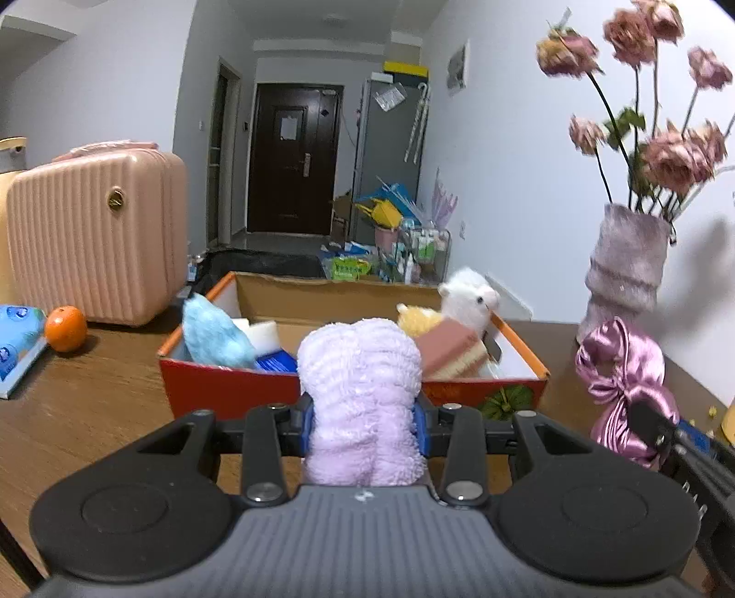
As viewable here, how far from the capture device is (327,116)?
4.04 metres

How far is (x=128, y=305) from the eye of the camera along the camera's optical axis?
0.36 meters

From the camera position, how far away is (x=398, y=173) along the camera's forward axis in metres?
2.77

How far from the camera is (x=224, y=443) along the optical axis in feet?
0.30

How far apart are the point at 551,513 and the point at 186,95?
301.3 cm

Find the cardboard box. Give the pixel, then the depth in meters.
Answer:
(230, 389), 0.239 meters

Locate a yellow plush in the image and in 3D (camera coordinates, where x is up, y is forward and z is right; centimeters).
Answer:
(416, 318), at (-1.3, 40.1, 5.9)

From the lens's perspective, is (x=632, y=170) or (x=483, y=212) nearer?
(x=632, y=170)

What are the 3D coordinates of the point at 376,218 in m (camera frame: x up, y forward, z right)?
(0.669, 2.532, 0.083)

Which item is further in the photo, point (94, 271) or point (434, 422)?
point (94, 271)

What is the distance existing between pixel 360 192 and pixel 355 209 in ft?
0.50

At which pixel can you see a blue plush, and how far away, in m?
(214, 336), 0.234 m

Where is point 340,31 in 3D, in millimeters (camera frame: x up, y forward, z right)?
(3229, 3059, -296)

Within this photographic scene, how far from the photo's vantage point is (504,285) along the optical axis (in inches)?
50.40

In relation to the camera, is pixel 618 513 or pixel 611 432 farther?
pixel 611 432

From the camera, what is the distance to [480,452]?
7.5 centimetres

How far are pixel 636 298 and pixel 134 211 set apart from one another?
2.229 feet

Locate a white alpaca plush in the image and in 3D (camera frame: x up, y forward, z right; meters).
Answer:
(469, 297), at (0.010, 0.345, 0.107)

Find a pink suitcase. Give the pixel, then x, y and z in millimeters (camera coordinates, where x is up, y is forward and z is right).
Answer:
(97, 239), at (84, 326, -335)

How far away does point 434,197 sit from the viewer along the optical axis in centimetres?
229.2

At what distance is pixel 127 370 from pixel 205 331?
174mm

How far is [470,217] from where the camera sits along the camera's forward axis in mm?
1666

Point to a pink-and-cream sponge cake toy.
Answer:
[453,347]
